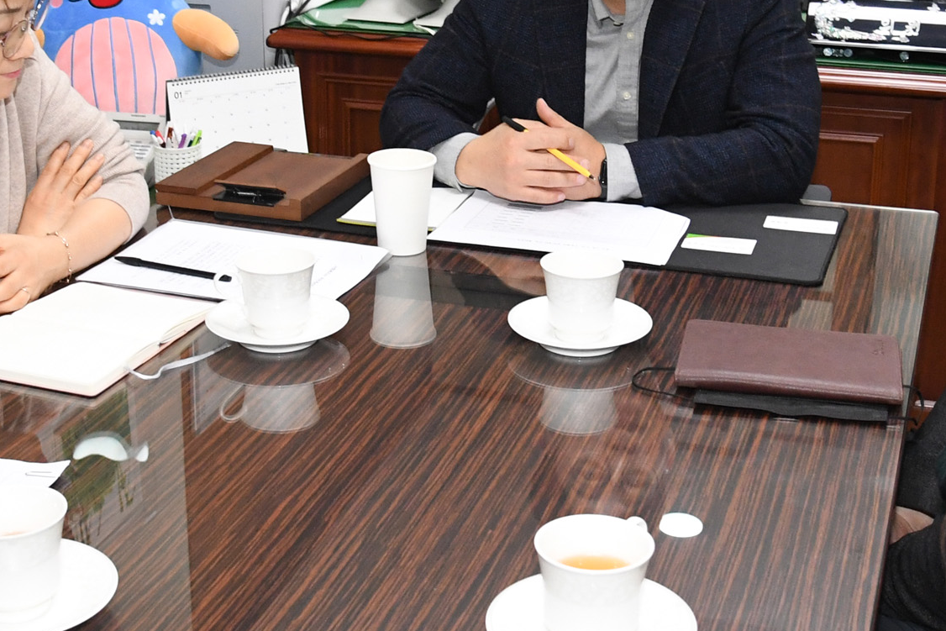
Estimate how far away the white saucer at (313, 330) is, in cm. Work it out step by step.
Opposite edges: (204, 324), (349, 318)
True size ≈ 15.3 cm
Apparent size = √((349 - 204)² + (324 - 318)²) = 145 px
Focal length ≈ 1640 px
Distance from the camera = focal length · true size / apparent size = 1640 · 15.3 / 145 = 173.0 cm
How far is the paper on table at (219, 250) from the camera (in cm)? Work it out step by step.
Opposite edges: (79, 278), (386, 252)
True size ≈ 37.5 cm
Apparent size = √((386 - 79)² + (278 - 252)²) = 308 px
Distance from the camera = focal length · true size / apparent size = 1640 · 37.5 / 308 = 199.7 cm
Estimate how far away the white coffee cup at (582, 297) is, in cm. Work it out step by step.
Opposite edges: (582, 247), (582, 346)
True size ≈ 10.3 cm
Apparent size = 346 - 247 = 99 px
Distance from the camera = focal length · true size / apparent size = 1640 · 10.3 / 99 = 170.6 cm
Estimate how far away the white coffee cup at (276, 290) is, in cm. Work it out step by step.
Opposite edges: (276, 242), (276, 340)
True size ≈ 10.3 cm
Apparent size = 340 - 242 = 98 px
Distance from the camera = focal length · true size / apparent size = 1640 · 10.3 / 98 = 172.4 cm
